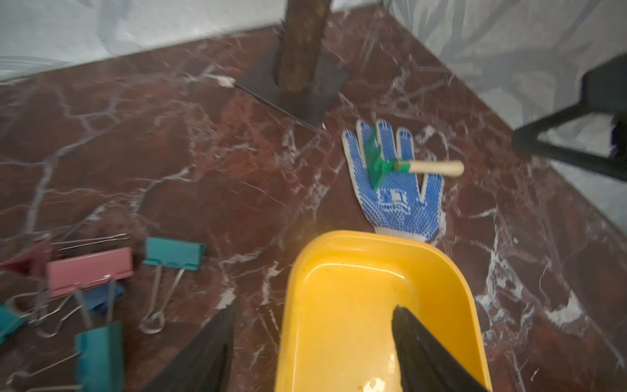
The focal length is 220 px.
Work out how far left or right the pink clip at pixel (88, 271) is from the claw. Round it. 19 centimetres left
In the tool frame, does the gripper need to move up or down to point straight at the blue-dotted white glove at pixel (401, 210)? down
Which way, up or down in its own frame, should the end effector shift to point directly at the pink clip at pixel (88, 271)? down
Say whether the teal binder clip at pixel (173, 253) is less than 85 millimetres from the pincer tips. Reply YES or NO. NO
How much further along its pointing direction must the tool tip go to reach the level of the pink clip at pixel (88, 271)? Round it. 8 centimetres
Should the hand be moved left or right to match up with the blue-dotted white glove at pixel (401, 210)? right
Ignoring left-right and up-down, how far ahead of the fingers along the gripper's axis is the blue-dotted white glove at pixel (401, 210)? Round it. 19 centimetres
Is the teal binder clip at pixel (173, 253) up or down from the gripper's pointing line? down
